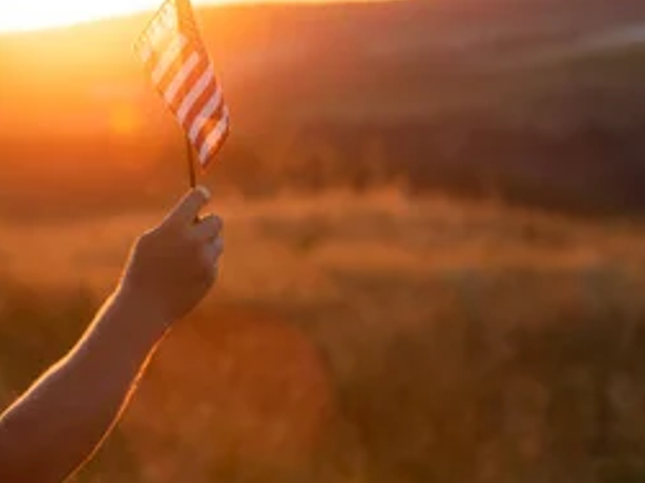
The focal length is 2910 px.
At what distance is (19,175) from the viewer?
70.3 meters

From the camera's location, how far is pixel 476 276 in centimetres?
1644

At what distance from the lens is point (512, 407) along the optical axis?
1135 centimetres

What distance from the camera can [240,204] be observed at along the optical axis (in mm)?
35217

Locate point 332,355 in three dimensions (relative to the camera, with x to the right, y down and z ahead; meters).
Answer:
(0.04, 0.48, 12.24)

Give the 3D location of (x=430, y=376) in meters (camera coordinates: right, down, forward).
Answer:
(0.44, 0.55, 11.91)

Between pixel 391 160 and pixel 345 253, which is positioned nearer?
pixel 345 253

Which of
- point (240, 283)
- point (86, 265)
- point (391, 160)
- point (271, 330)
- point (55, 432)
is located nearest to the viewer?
point (55, 432)

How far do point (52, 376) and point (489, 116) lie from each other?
74062 mm

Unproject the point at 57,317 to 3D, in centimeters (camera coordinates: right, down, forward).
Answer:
(-129, 37, 1411)

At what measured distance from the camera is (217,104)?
4401 mm

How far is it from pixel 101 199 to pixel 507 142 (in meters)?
11.9

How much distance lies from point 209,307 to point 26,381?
2.54 metres

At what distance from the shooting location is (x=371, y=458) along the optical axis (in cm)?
1097

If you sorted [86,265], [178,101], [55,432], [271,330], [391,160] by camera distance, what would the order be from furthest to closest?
[391,160]
[86,265]
[271,330]
[178,101]
[55,432]

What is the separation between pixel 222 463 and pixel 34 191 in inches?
2322

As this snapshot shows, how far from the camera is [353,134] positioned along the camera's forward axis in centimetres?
7628

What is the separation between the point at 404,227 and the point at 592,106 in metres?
42.6

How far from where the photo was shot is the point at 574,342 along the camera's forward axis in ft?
44.9

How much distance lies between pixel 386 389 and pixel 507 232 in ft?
79.0

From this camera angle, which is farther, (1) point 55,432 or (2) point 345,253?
(2) point 345,253

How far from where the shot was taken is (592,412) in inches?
449

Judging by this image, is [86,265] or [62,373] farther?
[86,265]
